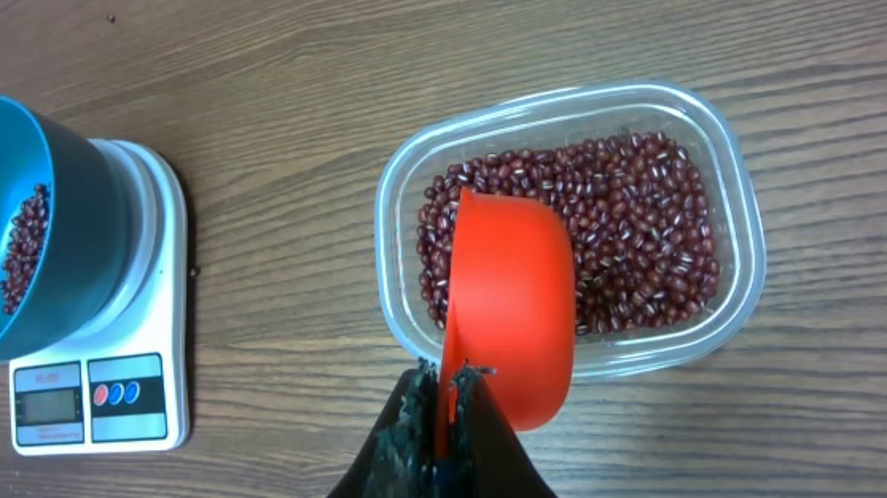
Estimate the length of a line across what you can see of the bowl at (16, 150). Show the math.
Physical span ≈ 13.4 cm
Edge pixels: (39, 116), (39, 349)
Span in the image = 349 - 116 = 233 px
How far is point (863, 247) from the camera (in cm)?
23.7
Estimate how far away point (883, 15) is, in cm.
25.3
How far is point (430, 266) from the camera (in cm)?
25.5
